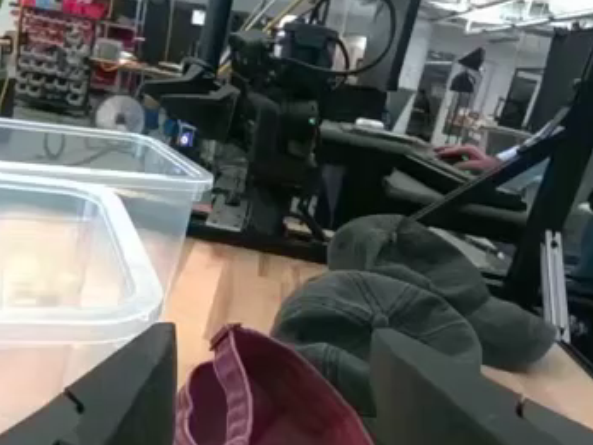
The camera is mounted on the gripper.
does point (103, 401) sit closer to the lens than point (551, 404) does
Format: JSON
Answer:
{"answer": true}
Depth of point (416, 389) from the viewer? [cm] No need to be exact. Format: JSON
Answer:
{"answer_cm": 9}
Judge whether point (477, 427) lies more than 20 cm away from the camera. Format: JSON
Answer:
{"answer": false}
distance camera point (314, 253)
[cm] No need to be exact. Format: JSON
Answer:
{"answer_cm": 61}
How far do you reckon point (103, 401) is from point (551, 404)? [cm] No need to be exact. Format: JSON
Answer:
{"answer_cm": 45}
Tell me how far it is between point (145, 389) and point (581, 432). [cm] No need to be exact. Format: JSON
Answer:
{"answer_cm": 6}
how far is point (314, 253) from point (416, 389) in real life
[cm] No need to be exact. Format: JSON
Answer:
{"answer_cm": 53}
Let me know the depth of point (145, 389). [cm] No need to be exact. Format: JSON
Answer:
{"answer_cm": 7}
